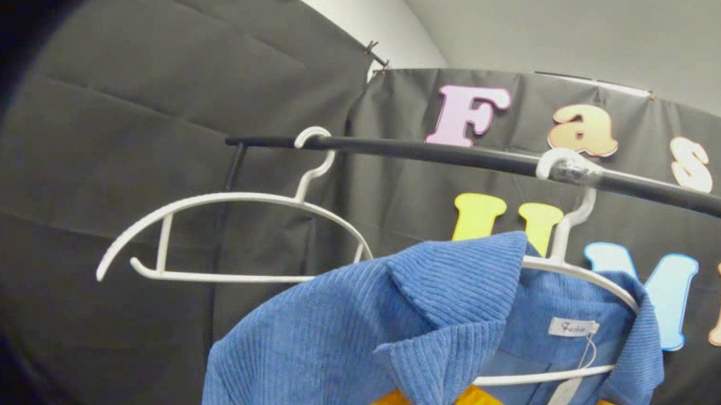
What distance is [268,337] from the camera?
0.148 m

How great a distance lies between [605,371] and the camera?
15.9 cm

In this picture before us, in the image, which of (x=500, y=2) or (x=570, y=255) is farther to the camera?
(x=500, y=2)

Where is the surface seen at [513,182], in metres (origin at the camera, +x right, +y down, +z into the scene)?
(0.473, -0.079, 0.855)

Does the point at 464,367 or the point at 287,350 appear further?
the point at 287,350

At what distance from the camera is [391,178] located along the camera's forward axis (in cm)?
107.0

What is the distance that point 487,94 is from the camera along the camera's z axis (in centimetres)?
98.7

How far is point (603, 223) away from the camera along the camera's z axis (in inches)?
25.19

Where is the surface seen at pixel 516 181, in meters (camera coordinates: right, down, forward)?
(0.482, -0.083, 0.851)

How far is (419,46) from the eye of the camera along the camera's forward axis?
2097mm

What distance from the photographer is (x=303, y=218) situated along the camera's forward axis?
3.646 ft

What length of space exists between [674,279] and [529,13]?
87.75 inches

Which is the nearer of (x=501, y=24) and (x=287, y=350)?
(x=287, y=350)

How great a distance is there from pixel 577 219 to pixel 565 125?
87.6 cm

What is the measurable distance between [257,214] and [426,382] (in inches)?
37.99

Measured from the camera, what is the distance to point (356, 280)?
157mm

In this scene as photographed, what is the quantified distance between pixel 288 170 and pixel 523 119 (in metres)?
0.854

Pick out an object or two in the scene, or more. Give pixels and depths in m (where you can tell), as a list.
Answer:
- blue ribbed shirt (349, 343): 0.150 m
- white hanger (562, 267)
- black rail (669, 192): 0.136 m
